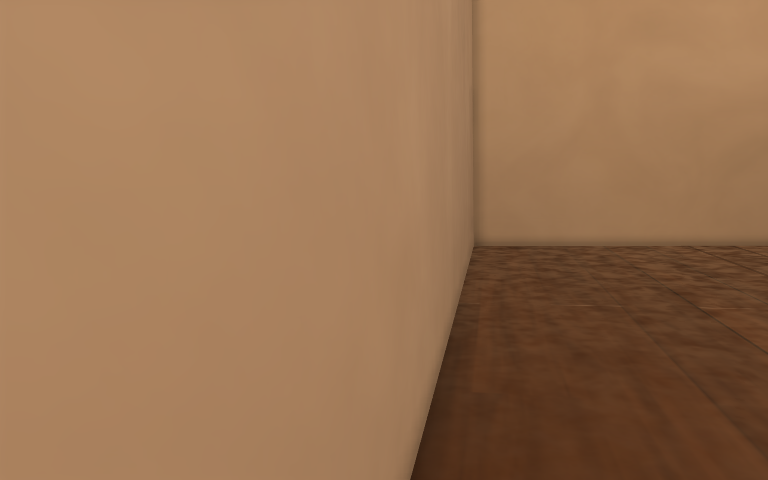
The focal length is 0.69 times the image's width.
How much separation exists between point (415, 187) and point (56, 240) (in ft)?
1.243

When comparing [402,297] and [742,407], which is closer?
[402,297]

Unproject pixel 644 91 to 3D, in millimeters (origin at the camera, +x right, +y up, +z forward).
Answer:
(775, 442, 1600)

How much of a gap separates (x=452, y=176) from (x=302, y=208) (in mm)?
691

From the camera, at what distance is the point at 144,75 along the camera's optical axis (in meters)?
0.100

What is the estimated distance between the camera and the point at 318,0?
0.659ft

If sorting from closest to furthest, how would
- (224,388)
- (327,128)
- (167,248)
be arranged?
(167,248), (224,388), (327,128)

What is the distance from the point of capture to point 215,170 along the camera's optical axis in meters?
0.126

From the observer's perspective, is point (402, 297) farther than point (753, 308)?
No

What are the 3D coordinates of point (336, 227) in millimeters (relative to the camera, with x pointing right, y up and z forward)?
(-20, 5, 223)

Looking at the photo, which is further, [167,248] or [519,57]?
[519,57]

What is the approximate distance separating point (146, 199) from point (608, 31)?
176.9 centimetres

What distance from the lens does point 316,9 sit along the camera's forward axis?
0.651 feet

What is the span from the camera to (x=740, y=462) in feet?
1.401

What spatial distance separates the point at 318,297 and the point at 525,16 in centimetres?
166.7

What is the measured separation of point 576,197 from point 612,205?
4.29 inches

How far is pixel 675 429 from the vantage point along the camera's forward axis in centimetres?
48.4

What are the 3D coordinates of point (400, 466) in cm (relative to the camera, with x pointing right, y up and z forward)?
(1.1, -15.7, 37.3)

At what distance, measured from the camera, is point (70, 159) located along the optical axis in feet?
0.272

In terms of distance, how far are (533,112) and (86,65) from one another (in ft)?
5.590

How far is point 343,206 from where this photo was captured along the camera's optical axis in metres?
0.233

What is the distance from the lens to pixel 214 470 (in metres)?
0.125

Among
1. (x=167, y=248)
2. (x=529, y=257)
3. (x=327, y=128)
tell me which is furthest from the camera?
(x=529, y=257)
